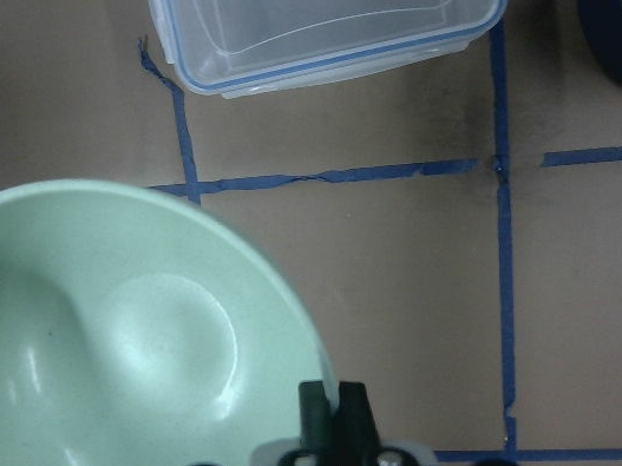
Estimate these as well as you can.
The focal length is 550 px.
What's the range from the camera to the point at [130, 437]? 8.3 in.
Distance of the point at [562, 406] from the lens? 17.1 in.
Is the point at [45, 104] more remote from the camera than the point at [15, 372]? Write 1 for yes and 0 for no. 1
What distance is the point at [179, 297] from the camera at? 8.0 in.
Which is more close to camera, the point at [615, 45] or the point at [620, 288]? The point at [615, 45].
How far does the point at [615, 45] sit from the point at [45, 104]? 16.1 in.
